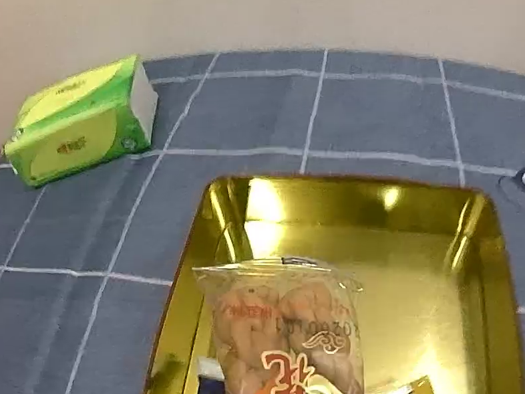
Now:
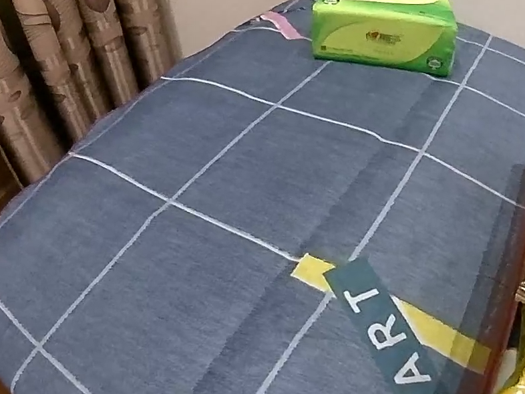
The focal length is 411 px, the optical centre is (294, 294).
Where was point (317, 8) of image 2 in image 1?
[6, 151]
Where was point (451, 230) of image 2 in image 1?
[131, 360]
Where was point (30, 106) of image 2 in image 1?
out of view
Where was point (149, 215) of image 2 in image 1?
out of view
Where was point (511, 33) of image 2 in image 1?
[237, 39]
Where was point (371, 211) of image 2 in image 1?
[66, 367]
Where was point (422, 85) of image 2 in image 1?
[121, 175]
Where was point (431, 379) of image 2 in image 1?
out of view
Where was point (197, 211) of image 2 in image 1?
out of view
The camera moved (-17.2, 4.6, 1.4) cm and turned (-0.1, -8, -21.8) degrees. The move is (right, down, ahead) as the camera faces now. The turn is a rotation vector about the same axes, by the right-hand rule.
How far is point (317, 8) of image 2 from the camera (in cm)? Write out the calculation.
Same point in image 1: (6, 151)
Lens distortion: too large to triangulate
Depth ~ 30.0 cm
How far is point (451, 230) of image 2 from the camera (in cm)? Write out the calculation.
Same point in image 1: (131, 360)
Lens distortion: too large to triangulate
Depth ~ 23.8 cm
